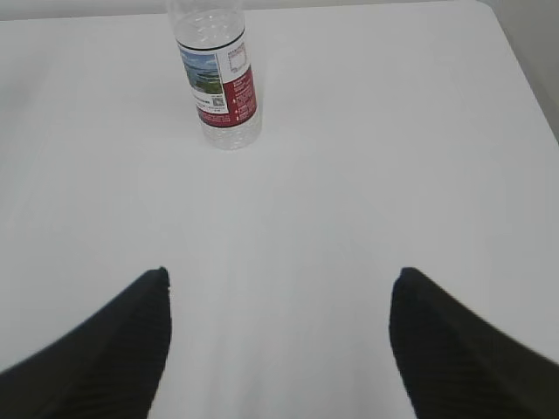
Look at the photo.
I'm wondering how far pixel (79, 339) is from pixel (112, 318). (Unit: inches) 0.3
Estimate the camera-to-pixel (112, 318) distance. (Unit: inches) 3.4
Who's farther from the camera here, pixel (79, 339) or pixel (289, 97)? pixel (289, 97)
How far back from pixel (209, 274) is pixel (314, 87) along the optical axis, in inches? 5.2
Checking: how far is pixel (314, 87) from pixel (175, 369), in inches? 12.9
